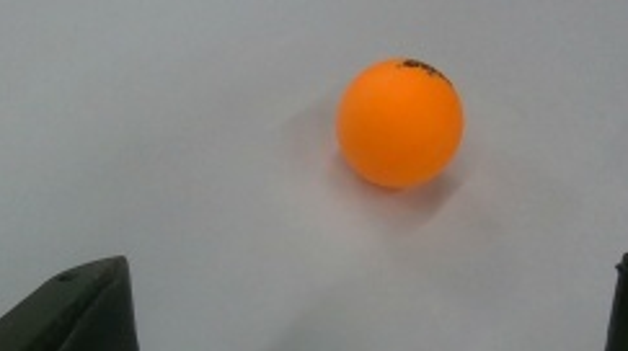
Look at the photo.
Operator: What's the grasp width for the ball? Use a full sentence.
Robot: To grasp the ball, the gripper must open about 0.038 m.
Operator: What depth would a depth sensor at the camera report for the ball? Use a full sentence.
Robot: The z-distance from the camera to the ball is 0.163 m.
